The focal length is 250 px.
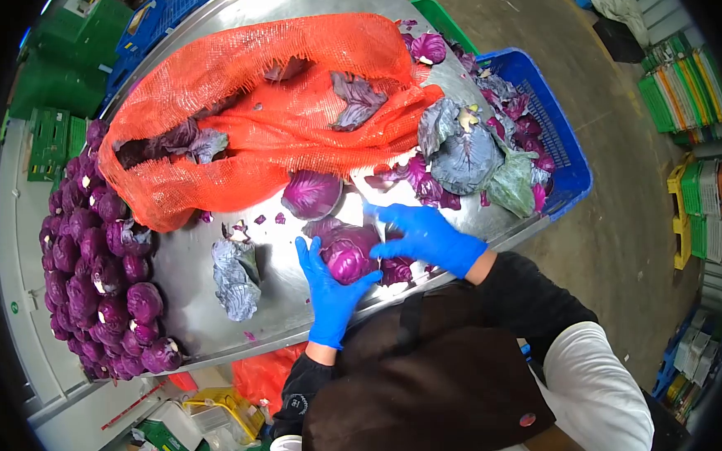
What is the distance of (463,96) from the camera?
48.5 centimetres

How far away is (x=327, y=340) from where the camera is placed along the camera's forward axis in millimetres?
367

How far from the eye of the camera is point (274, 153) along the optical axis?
0.47 metres

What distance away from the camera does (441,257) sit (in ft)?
1.08

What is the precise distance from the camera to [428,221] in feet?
1.14

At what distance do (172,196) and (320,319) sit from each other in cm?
41.7

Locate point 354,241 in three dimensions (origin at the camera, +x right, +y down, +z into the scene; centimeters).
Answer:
(-1.0, 2.6, 41.0)

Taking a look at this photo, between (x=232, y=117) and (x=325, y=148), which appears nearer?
(x=325, y=148)

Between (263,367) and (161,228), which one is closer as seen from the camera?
(161,228)

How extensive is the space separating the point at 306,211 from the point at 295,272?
0.14 m

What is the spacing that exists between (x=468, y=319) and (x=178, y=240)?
29.68 inches

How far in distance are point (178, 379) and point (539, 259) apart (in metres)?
3.78

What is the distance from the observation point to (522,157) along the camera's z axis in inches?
15.25

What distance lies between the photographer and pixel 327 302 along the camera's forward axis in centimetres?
38.4

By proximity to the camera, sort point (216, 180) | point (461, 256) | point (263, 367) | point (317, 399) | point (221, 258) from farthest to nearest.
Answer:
point (263, 367) > point (221, 258) > point (216, 180) > point (461, 256) > point (317, 399)

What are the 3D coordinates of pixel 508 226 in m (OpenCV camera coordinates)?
(0.324, 0.003, 0.489)

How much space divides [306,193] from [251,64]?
0.966 feet

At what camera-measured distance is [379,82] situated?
1.630ft

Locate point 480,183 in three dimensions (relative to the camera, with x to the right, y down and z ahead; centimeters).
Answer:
(21.6, -7.6, 41.9)

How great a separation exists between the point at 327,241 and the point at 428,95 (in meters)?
0.31

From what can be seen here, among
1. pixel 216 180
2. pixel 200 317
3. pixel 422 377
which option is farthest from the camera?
pixel 200 317

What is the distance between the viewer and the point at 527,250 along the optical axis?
134.2 centimetres

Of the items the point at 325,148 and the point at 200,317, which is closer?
the point at 325,148
